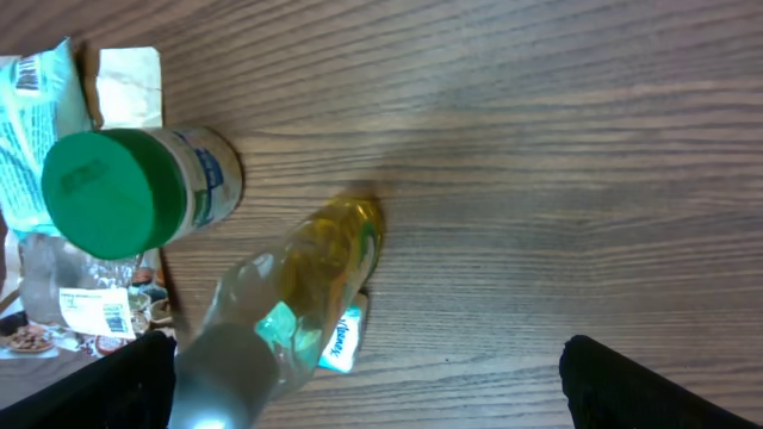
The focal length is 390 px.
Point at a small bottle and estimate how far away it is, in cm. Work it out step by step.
Pixel: (141, 185)
Opposite edges: (136, 128), (149, 248)
Span in pixels = √((149 − 136)² + (248 − 128)²) = 121 px
Real span ≈ 6.2 cm
Depth = focal length × real span ÷ span in pixels = 390 × 6.2 ÷ 121 = 20.0 cm
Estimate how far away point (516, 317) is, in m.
0.25
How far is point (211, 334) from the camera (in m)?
0.12
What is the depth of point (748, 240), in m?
0.21
